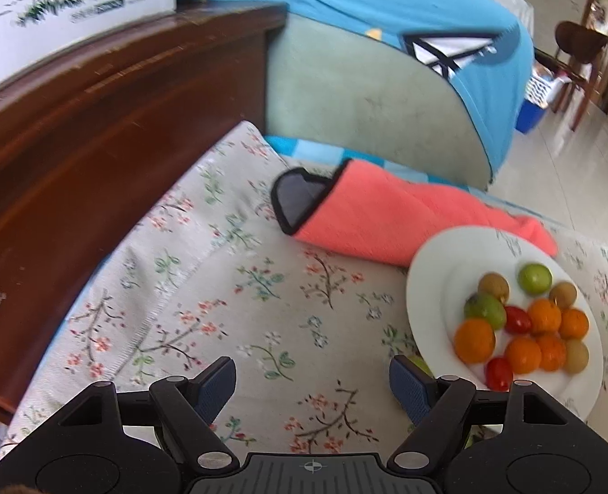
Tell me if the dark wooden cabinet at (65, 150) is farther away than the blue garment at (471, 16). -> No
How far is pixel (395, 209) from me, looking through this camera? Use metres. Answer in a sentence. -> Pixel (395, 209) is at a depth of 0.291 metres.
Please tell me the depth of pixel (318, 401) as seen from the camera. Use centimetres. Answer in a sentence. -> Relative to the camera, pixel (318, 401) sits at a depth of 19.4 centimetres.
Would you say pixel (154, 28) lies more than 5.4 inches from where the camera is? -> Yes
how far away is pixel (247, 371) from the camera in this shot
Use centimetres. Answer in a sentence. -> Measured from the camera, pixel (247, 371) is 20.6 centimetres away.
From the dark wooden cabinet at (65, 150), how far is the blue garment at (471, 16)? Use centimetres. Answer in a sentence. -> The vector from the dark wooden cabinet at (65, 150) to the blue garment at (471, 16) has a length of 38.4 centimetres.
